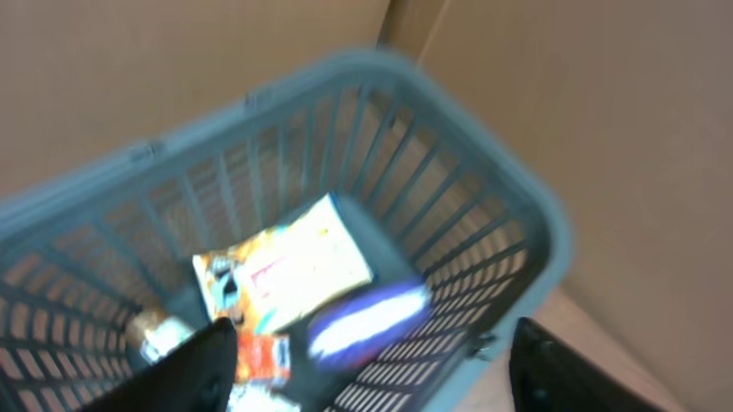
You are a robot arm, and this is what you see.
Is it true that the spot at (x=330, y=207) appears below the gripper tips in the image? No.
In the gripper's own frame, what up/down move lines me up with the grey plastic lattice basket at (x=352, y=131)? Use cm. Down by 4.9cm.
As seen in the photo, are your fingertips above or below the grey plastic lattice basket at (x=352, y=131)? Below.
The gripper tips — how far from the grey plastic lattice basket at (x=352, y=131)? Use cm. 39.8cm.
